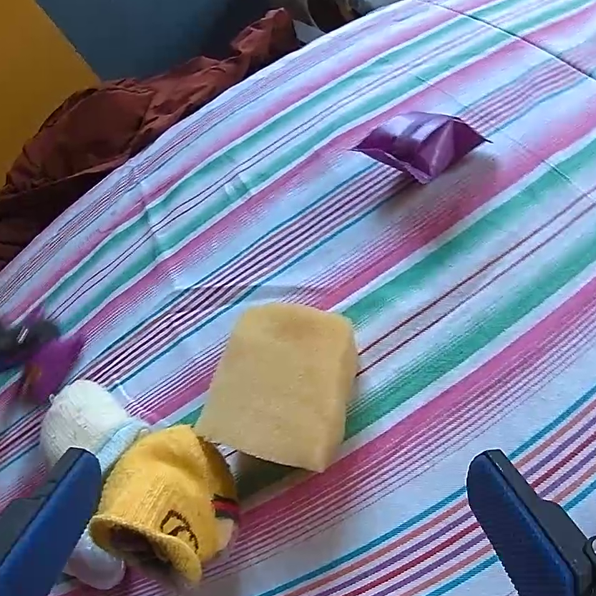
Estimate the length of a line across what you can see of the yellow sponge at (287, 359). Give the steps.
Actual span ≈ 6.5 cm
Edge pixels: (262, 460), (302, 305)
Span in the image = √((302 − 262)² + (460 − 305)²) = 160 px
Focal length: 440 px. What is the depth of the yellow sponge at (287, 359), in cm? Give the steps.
Depth = focal length × actual span ÷ span in the image = 440 × 6.5 ÷ 160 = 17.9 cm
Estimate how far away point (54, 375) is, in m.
0.28
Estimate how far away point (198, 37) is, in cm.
73.2
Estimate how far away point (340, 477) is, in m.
0.18
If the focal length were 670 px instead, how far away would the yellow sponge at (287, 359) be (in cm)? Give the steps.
Depth = focal length × actual span ÷ span in the image = 670 × 6.5 ÷ 160 = 27.2 cm
